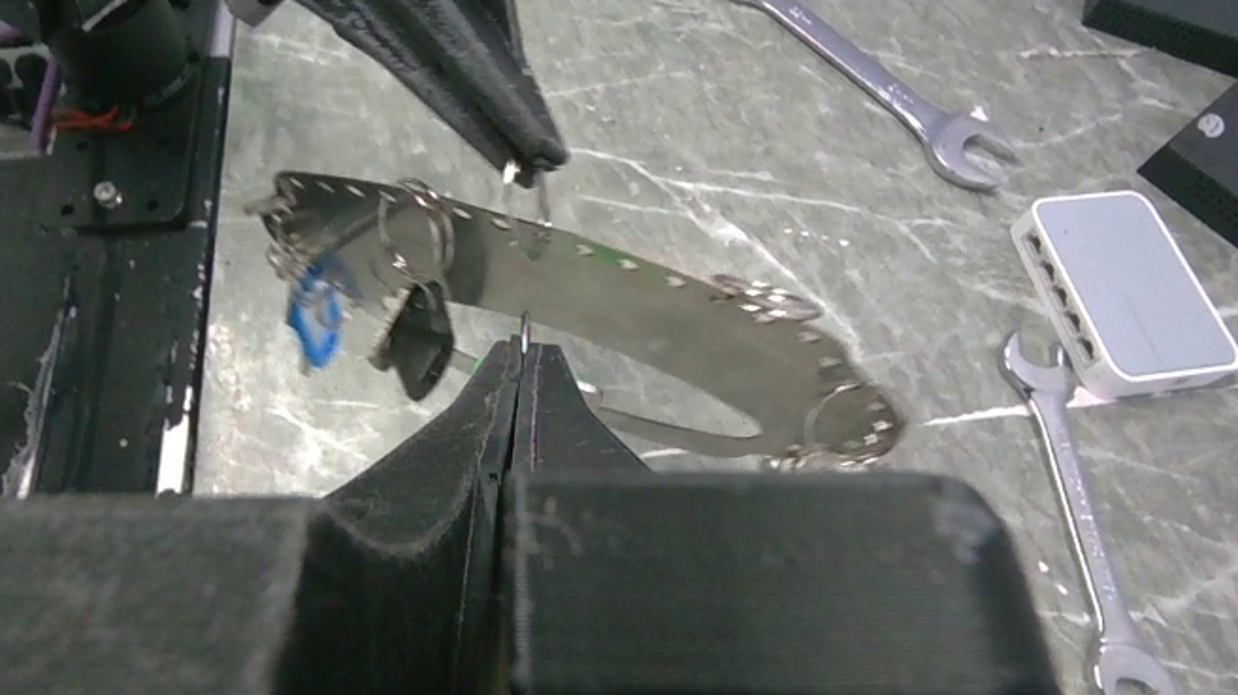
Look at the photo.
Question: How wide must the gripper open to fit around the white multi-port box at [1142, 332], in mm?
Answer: 76

